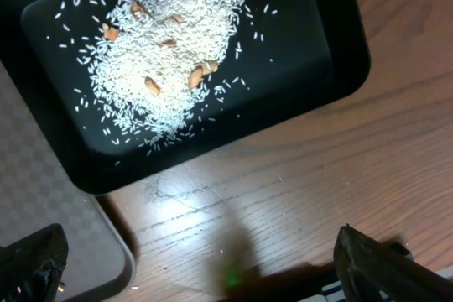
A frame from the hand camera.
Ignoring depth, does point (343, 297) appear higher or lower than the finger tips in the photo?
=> lower
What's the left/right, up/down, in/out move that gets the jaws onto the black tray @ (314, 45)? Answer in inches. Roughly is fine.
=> 4 inches right, 2 inches up, 8 inches forward
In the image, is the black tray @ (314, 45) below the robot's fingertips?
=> no
